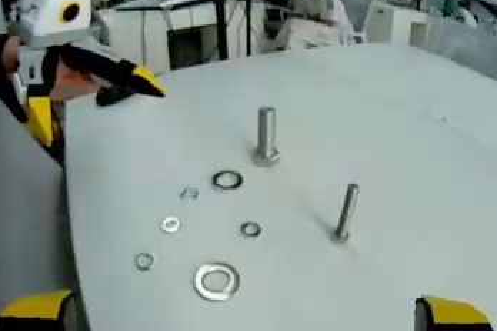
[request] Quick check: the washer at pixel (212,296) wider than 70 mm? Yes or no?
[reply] No
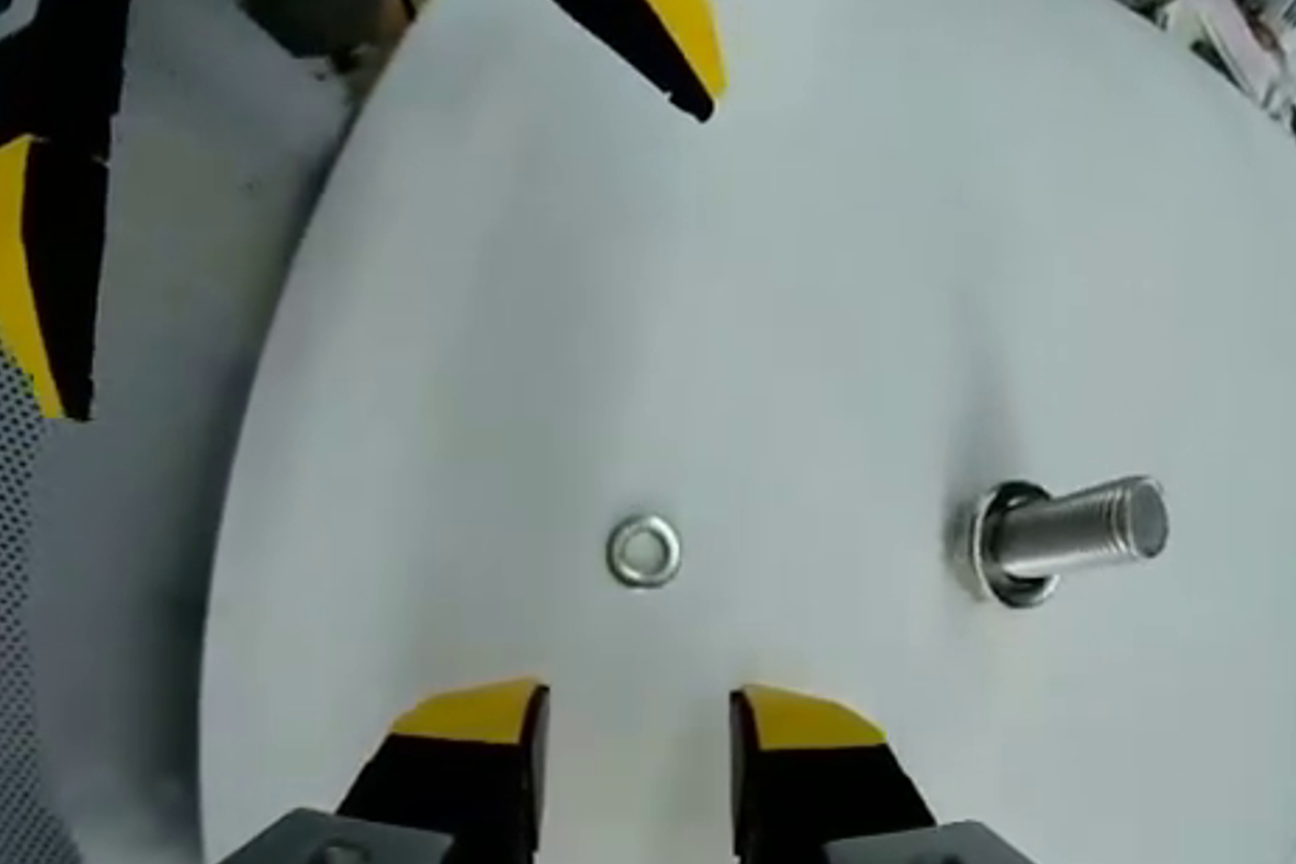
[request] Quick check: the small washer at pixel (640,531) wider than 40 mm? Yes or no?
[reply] No
